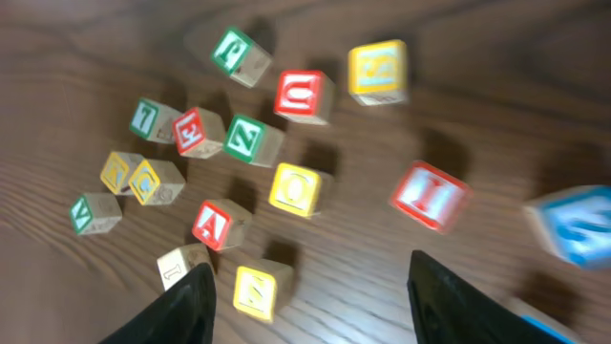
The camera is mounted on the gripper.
> What lateral offset do the fingertips have to make up to be aligned with the pale block near x=158, y=182? In cm, please. Count right as positive.
-12.1
> Relative to my fingertips, how far to the side is the green-lettered cube near x=96, y=215? In cm, please. Count right as positive.
-19.7
> How far forward of the tool tip is the green-lettered cube near x=96, y=215, along the tool axis? In cm, please.
17.5
